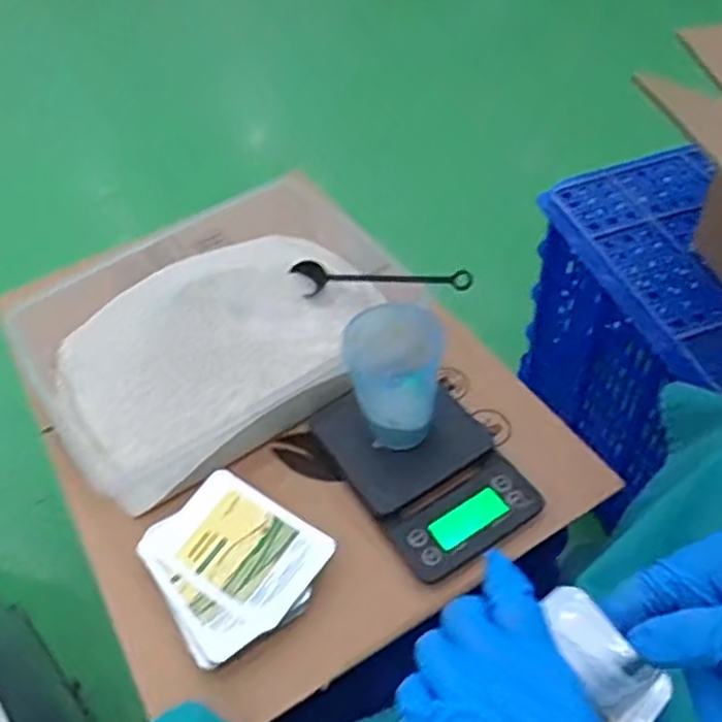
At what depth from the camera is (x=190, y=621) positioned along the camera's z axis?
552 mm

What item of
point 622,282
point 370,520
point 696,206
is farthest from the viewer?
point 696,206

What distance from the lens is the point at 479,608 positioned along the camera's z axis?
1.069ft

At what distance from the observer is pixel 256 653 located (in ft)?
1.799

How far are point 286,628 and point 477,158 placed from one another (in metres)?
0.764

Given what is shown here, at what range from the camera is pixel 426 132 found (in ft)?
3.546

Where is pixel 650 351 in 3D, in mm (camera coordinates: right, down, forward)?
(319, -11, 782)

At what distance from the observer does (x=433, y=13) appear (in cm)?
90.5

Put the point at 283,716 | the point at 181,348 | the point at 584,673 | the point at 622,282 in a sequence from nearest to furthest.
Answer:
the point at 584,673 → the point at 283,716 → the point at 181,348 → the point at 622,282

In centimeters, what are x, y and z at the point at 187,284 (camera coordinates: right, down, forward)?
(-17.4, -7.7, 71.2)

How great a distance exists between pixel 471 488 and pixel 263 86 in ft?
2.838

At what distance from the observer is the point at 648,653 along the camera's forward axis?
31.2 centimetres

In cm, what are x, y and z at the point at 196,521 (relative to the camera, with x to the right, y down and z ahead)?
(-14.0, 13.7, 60.4)

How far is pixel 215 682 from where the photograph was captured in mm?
532

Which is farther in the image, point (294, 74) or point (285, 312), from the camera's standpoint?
point (294, 74)

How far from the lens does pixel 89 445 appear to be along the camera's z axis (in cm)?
67.6

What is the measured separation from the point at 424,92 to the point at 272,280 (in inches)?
17.03

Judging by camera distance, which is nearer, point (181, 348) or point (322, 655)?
point (322, 655)

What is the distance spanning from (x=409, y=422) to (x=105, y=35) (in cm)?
102.5

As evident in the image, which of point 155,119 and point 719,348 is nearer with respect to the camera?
point 719,348

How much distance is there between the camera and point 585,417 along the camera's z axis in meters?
1.014

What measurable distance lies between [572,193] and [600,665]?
30.04 inches

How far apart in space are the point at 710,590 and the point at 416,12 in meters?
0.832
